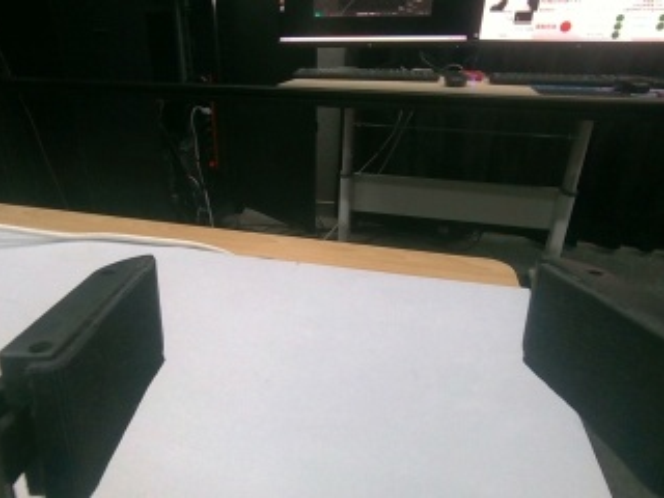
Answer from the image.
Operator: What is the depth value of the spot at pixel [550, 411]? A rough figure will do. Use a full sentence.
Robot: In this image, the depth of the spot at pixel [550, 411] is roughly 27 centimetres.
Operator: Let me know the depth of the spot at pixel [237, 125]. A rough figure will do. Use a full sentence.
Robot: Relative to the camera, the spot at pixel [237, 125] sits at a depth of 212 centimetres.
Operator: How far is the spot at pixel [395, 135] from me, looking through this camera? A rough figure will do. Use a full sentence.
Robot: Along the camera's viewing axis, the spot at pixel [395, 135] is 219 centimetres out.
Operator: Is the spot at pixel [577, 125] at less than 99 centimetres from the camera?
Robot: nope
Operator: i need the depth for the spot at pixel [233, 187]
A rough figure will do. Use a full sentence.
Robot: The spot at pixel [233, 187] lies at roughly 229 centimetres from the camera.
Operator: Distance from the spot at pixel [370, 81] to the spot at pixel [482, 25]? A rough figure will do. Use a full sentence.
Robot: The distance of the spot at pixel [482, 25] from the spot at pixel [370, 81] is about 46 centimetres.
